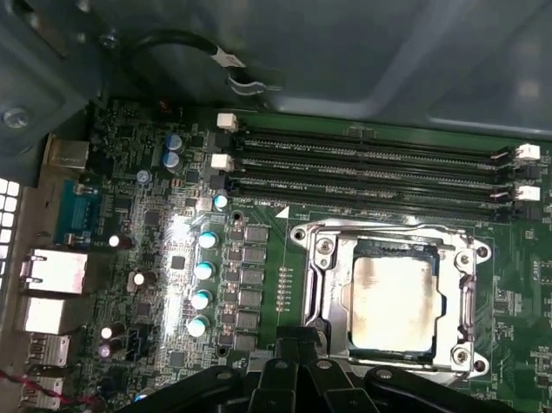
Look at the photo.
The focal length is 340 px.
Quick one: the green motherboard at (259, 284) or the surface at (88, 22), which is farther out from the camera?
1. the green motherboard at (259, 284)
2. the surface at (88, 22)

1

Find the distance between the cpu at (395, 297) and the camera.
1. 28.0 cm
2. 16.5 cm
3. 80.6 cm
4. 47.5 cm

2

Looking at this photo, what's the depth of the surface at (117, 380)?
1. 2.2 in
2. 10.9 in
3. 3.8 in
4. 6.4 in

4

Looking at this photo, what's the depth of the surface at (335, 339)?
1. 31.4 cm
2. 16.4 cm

2

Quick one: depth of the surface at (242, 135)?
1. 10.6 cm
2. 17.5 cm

2

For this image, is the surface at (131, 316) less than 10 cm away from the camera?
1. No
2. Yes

1

